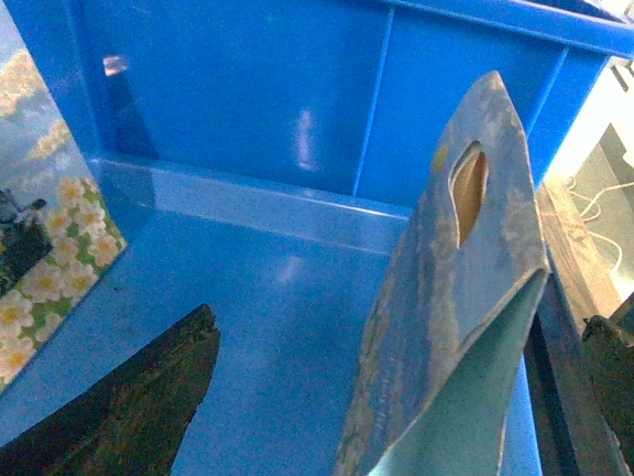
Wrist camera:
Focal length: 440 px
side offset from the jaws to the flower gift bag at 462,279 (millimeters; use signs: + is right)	16
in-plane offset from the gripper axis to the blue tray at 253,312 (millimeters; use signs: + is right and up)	[-75, -111]
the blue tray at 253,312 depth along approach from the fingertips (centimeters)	12.4
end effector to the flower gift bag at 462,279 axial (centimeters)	1.2
